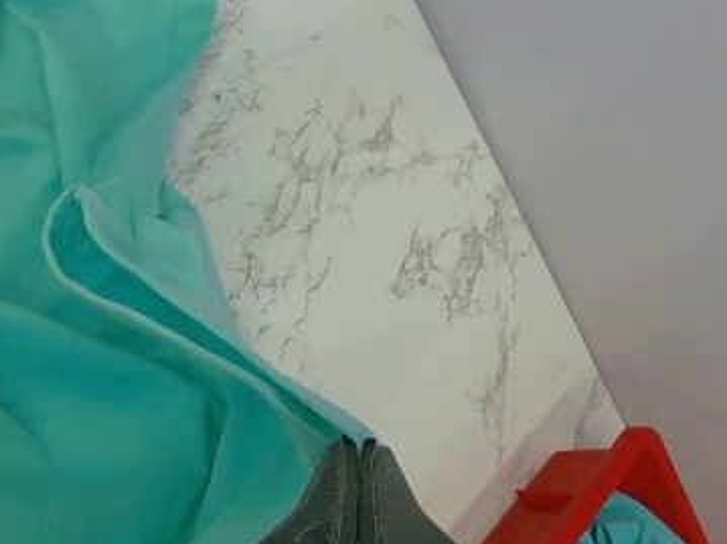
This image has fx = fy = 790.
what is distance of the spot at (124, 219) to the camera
approx. 37.1 cm
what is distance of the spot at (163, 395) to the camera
approx. 36.6 cm
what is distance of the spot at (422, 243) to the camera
approx. 51.0 cm
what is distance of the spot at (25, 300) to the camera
approx. 34.6 cm
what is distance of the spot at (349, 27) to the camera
approx. 49.9 cm
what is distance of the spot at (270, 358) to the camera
approx. 42.8 cm
